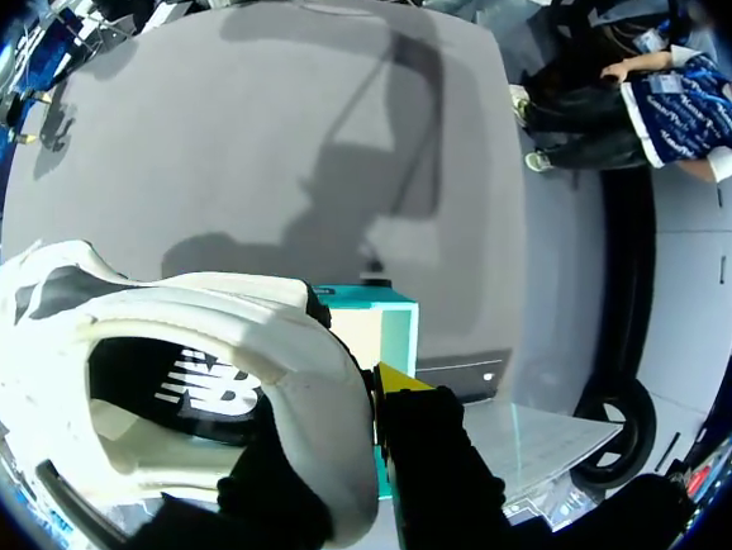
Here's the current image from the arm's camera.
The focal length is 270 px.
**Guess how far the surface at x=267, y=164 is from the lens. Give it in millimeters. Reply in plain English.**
In camera coordinates, the surface at x=267, y=164 has a depth of 365 millimeters.

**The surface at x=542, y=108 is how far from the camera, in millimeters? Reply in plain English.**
The estimated depth of the surface at x=542, y=108 from the camera is 996 millimeters.

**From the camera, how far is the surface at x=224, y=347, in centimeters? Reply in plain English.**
From the lens, the surface at x=224, y=347 is about 7.5 centimeters away.

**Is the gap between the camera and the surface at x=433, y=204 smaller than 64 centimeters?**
Yes

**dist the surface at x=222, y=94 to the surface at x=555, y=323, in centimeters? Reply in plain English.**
distance from the surface at x=222, y=94 to the surface at x=555, y=323 is roughly 187.2 centimeters

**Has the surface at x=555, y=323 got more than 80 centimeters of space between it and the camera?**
Yes

